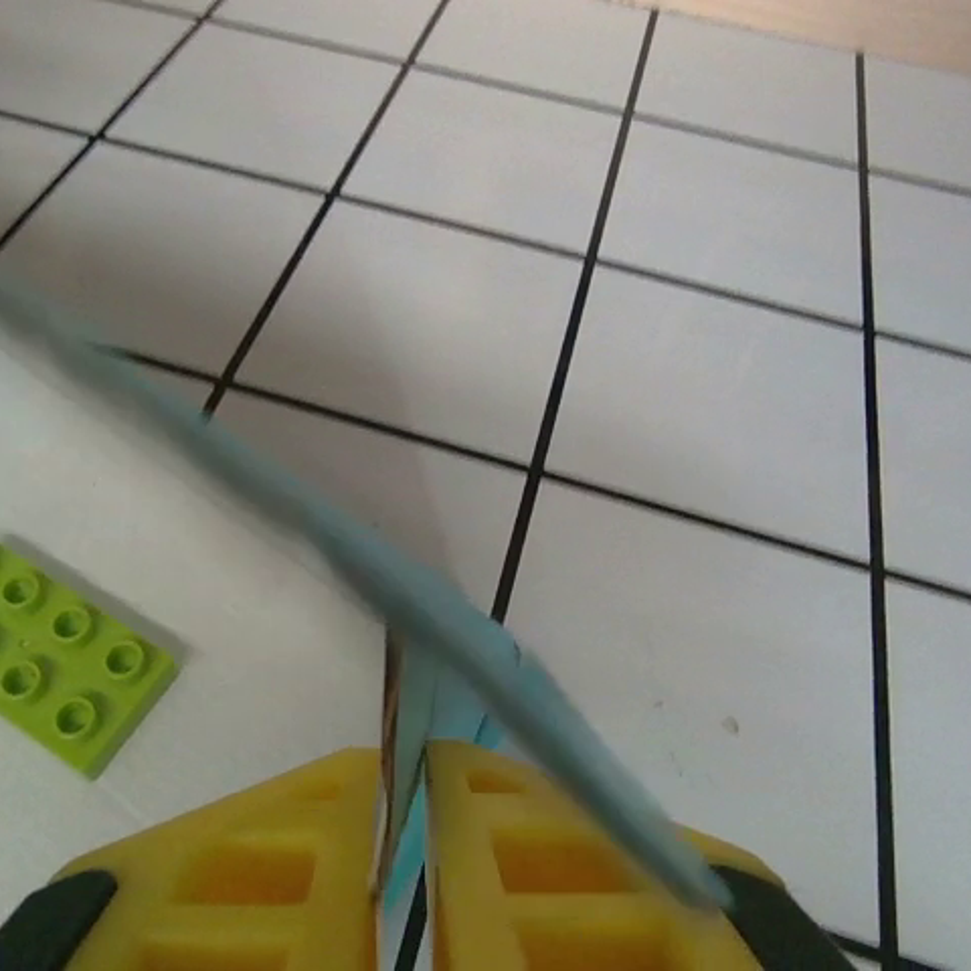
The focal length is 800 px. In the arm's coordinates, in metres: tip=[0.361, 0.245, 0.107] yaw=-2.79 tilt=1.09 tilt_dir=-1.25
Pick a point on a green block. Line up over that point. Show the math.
Green block: at (33, 650)
Going straight down, the gripper lands at: (376, 918)
Gap right in the image ≈ -0.081 m
Gap up in the image ≈ 0.054 m
Image right, in the arm's axes = (cos(yaw), sin(yaw)) = (cos(-2.79), sin(-2.79)) = (-0.939, -0.344)
Image up, in the arm's axes = (-sin(yaw), cos(yaw)) = (0.344, -0.939)
Move = gap right × image right + gap up × image up = -0.081 × (-0.939, -0.344) + 0.054 × (0.344, -0.939) = (0.095, -0.023) m
Target = tip + move = (0.361, 0.245) + (0.095, -0.023) = (0.456, 0.222) m
Distance to move = √(0.095² + (-0.023)²) = 0.098 m
Lined up before moving (within 0.02 m)? 0.098 ≥ 0.02, so no
